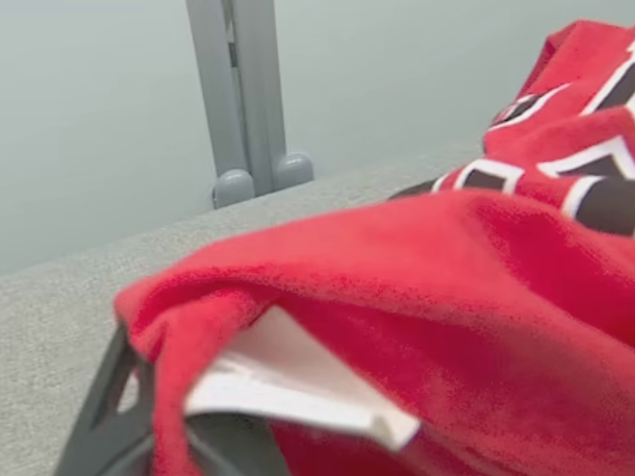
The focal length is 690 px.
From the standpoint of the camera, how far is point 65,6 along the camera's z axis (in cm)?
54.7

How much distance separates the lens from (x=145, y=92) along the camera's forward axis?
24.13 inches

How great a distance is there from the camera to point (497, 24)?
0.755 meters

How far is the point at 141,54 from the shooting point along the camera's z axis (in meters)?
0.596

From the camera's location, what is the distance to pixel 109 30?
57.4 cm

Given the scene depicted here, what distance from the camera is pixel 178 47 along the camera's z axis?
2.001ft

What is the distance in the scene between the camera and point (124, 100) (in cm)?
60.7

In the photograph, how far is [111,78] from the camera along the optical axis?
592mm

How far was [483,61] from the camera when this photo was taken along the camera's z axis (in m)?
0.769
